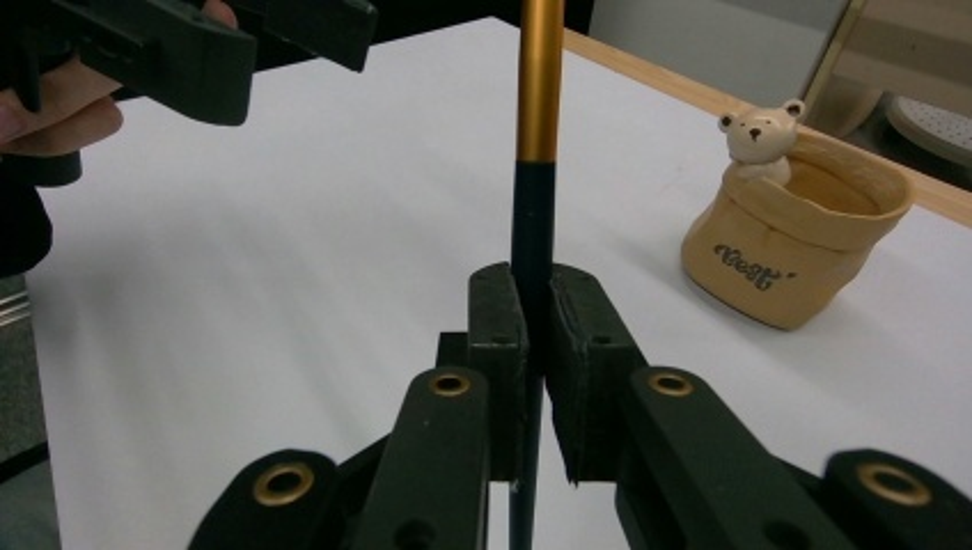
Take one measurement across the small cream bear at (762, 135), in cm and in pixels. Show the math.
True size: about 3.0 cm
Endpoints: (762, 108), (762, 177)
Size in pixels = 177 - 108 = 69 px
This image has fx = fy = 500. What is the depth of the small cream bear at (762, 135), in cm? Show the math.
Depth = focal length * true size / size in pixels = 500 * 3.0 / 69 = 21.7 cm
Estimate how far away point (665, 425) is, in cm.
6.2
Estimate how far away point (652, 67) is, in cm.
56.4
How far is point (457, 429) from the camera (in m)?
0.060
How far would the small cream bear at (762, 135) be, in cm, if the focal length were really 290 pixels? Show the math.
Depth = focal length * true size / size in pixels = 290 * 3.0 / 69 = 12.6 cm
